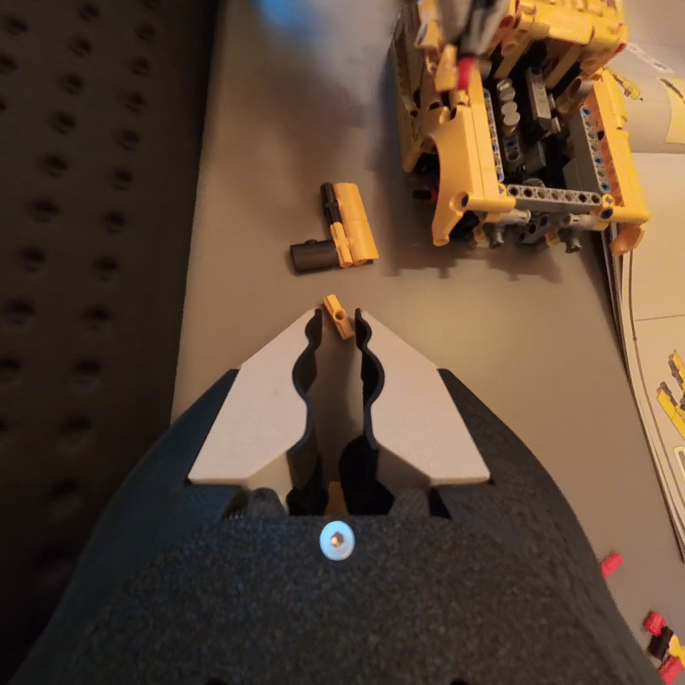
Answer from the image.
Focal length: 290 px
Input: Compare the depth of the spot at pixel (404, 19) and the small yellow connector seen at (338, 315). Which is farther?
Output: spot at pixel (404, 19)
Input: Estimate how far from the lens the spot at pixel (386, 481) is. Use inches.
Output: 2.9
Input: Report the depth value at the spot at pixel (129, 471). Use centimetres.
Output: 10.9
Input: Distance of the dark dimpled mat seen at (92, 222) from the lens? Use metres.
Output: 0.121
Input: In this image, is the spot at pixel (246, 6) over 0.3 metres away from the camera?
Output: no
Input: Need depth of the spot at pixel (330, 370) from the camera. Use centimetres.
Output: 15.0
